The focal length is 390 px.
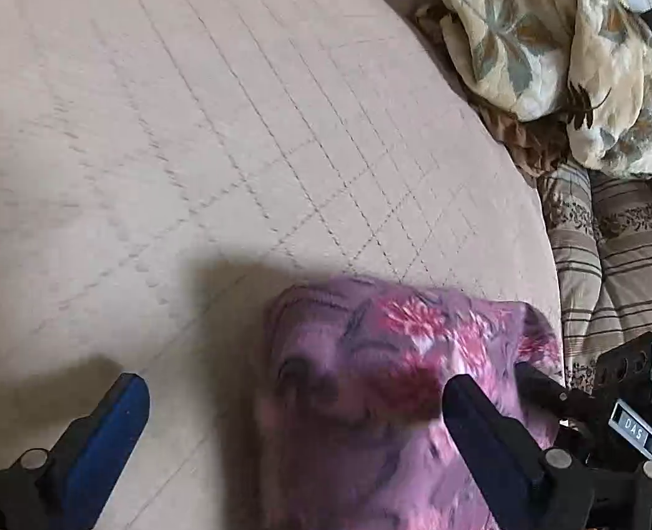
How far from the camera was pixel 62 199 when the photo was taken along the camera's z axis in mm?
106

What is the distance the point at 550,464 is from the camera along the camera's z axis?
0.210 feet

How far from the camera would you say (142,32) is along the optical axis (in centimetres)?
14.3

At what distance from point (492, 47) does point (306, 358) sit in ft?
1.443

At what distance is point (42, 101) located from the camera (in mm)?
105

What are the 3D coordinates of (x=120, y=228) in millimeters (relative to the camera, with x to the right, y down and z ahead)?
(-72, -13, 120)

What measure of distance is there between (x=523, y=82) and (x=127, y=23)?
0.439 meters

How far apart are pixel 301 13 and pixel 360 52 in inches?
2.54

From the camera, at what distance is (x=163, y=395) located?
114 millimetres

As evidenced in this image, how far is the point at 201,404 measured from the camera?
0.122m

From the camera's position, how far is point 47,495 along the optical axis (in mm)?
50

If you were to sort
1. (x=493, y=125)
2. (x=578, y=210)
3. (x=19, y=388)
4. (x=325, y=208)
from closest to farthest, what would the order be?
1. (x=19, y=388)
2. (x=325, y=208)
3. (x=493, y=125)
4. (x=578, y=210)

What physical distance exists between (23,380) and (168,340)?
0.053 metres

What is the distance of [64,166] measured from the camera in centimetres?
10.9

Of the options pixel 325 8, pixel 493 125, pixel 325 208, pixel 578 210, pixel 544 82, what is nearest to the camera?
pixel 325 208

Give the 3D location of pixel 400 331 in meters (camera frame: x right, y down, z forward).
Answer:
(0.023, 0.020, 0.115)

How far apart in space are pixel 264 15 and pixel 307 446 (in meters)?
0.257

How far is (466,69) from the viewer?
406 millimetres

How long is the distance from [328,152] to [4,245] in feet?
0.561

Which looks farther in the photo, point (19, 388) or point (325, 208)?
point (325, 208)

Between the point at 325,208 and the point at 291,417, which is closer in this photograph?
the point at 291,417

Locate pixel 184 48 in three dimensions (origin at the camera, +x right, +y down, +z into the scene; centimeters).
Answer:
(-6.8, -10.8, 15.8)

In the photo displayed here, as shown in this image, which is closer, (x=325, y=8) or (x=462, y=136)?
(x=325, y=8)
